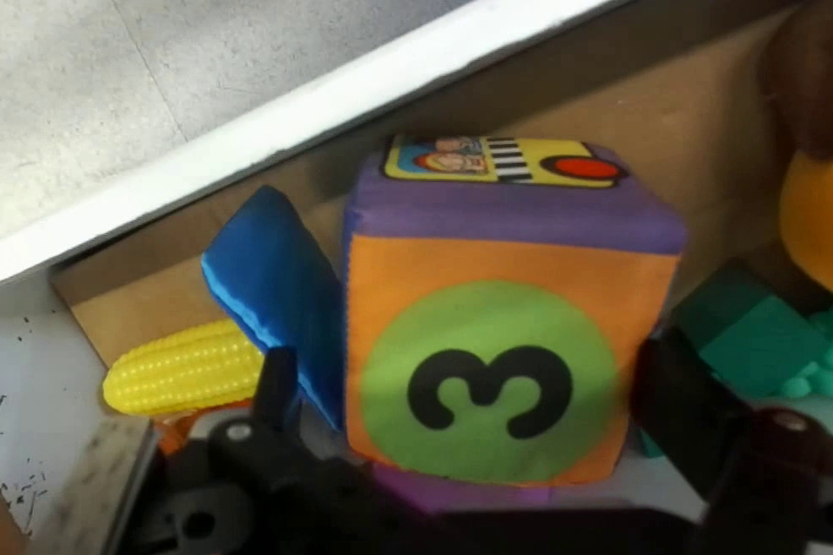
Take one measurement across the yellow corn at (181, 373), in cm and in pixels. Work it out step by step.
Actual size ~ 3.2 cm
Edges: (172, 333), (191, 411)
Apparent size = sqrt((191 - 172)**2 + (411 - 333)**2) = 80 px
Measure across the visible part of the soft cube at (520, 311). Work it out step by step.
Actual size ~ 7.4 cm
Edges: (346, 304), (656, 317)
Apparent size = sqrt((656 - 346)**2 + (317 - 304)**2) = 310 px
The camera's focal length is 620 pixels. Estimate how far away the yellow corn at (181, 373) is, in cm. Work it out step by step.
Depth = focal length * actual size / apparent size = 620 * 3.2 / 80 = 24.8 cm
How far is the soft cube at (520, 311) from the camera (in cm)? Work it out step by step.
Depth = focal length * actual size / apparent size = 620 * 7.4 / 310 = 14.8 cm
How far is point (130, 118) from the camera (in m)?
0.756
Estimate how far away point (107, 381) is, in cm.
25.8
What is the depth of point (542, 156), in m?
0.180
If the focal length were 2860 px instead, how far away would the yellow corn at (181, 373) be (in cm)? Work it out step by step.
Depth = focal length * actual size / apparent size = 2860 * 3.2 / 80 = 114.4 cm
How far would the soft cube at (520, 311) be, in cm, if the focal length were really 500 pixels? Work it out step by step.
Depth = focal length * actual size / apparent size = 500 * 7.4 / 310 = 11.9 cm
